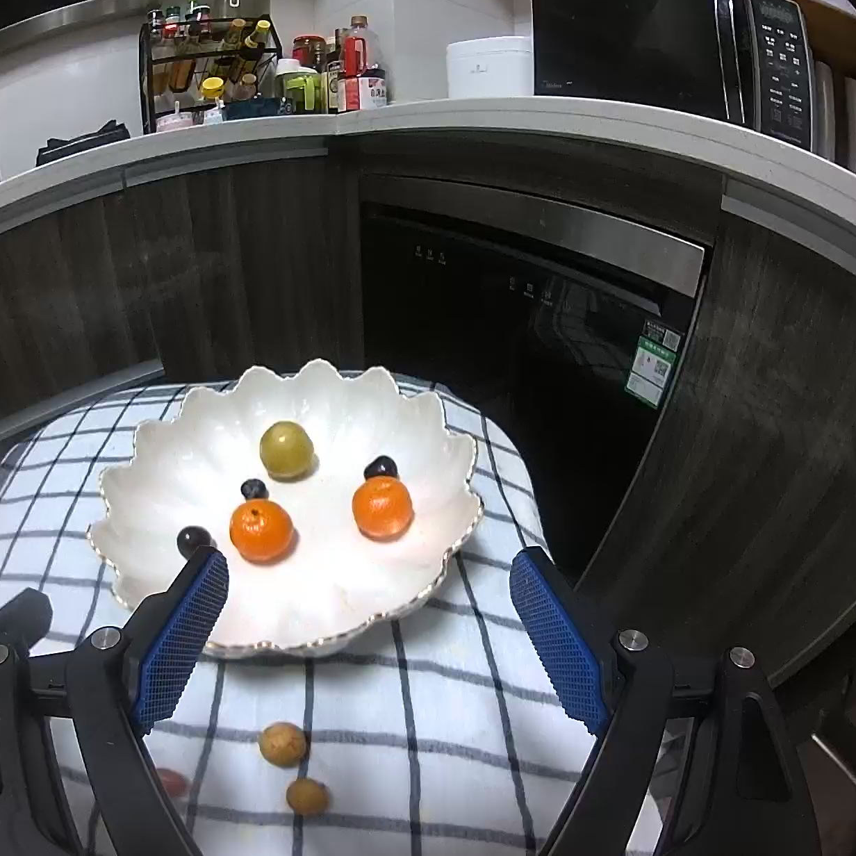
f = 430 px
Working up from the photo's lower edge, would the green-yellow fruit at (287,456) be met later than the tan round fruit at (283,747)?
[1] no
[2] yes
2

Which of the green-yellow fruit at (287,456) or the tan round fruit at (283,747) would leave less free room in a box after being packed?
[1] the tan round fruit
[2] the green-yellow fruit
2

Which would use up more space in a suitcase: the tan round fruit at (283,747) or the green-yellow fruit at (287,456)?
[1] the tan round fruit
[2] the green-yellow fruit
2

